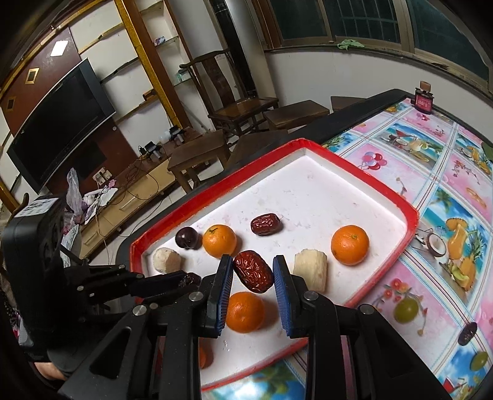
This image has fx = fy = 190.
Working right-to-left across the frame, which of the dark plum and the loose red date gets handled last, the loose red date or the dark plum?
the dark plum
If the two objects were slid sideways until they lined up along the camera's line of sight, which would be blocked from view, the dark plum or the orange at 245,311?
the dark plum
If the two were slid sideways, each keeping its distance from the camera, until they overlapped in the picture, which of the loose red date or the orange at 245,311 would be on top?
the orange
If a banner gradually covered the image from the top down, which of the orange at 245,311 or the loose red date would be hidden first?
the loose red date
